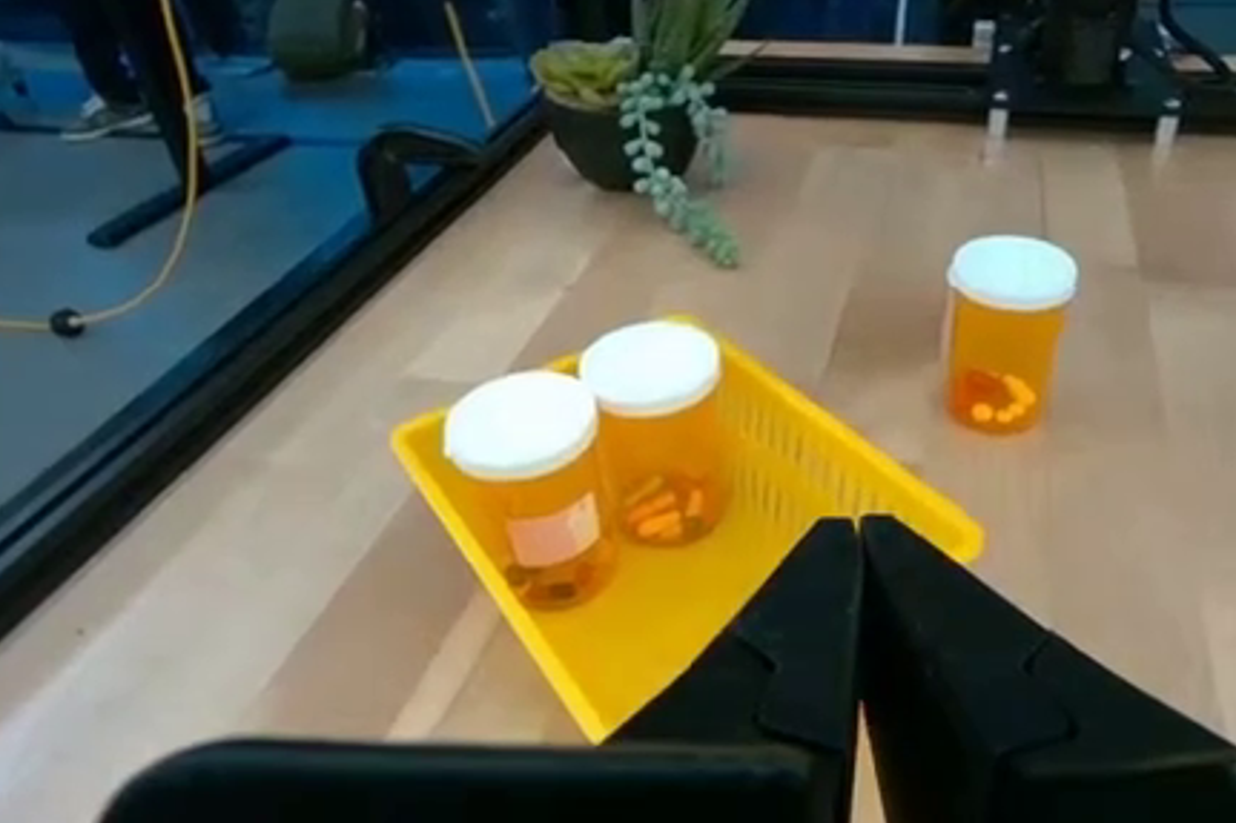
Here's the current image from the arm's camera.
<question>If the orange pill bottle seen at (1013, 273) tows the white cap seen at (652, 362) behind it, which way is the pair heading in the image, left or right?</question>
<answer>Right</answer>
<question>When pixel columns are numbered from the left, which object has the smaller column index, the orange pill bottle seen at (1013, 273) or the white cap seen at (652, 362)?</question>
<answer>The white cap</answer>
